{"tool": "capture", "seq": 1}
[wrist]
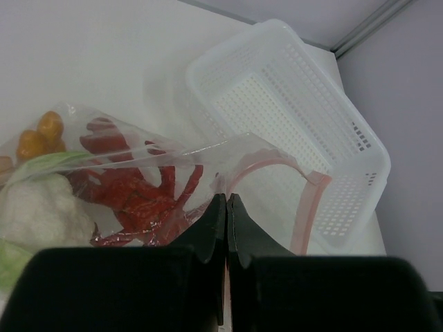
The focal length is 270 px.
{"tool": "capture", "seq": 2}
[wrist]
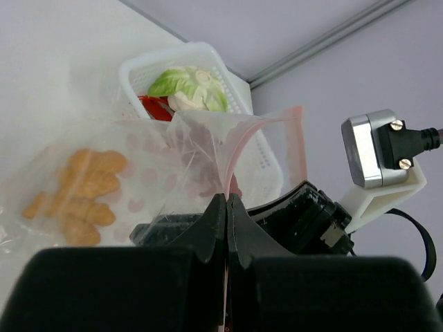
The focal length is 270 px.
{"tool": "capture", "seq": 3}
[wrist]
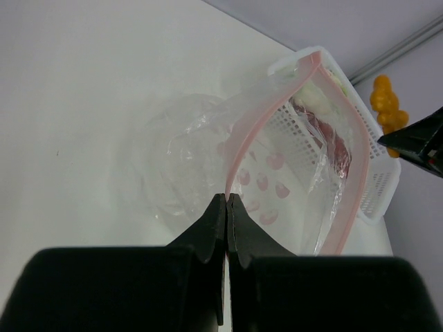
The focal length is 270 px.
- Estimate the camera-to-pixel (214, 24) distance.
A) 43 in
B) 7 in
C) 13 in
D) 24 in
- D
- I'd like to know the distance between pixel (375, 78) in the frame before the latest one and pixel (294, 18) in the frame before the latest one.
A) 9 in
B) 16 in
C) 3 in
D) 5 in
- A
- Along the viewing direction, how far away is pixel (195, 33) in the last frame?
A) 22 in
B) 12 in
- A
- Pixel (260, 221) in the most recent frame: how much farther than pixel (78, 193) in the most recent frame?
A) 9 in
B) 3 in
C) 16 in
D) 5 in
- D
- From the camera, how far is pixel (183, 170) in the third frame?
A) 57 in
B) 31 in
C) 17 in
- C
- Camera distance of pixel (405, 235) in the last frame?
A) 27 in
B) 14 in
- A
